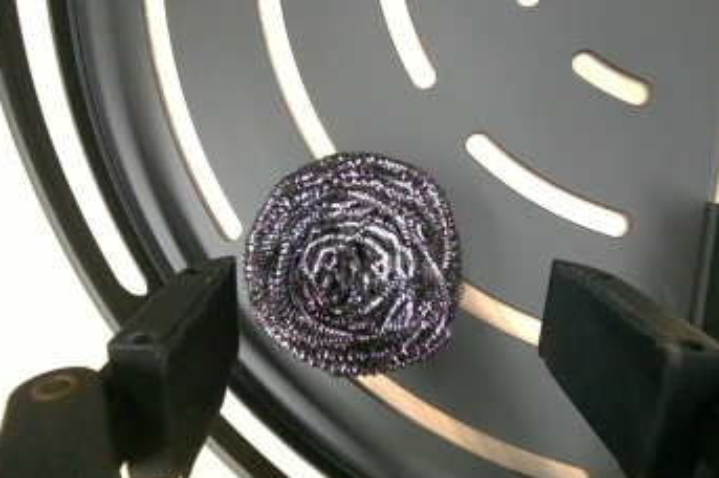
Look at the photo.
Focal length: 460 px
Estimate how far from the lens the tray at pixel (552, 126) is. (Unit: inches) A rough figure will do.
~6in.

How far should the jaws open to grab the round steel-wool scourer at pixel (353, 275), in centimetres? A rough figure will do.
~6cm.

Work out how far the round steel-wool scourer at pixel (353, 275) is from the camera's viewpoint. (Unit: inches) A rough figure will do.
~4in.

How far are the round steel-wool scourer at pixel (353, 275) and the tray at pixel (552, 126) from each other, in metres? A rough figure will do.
~0.08m.

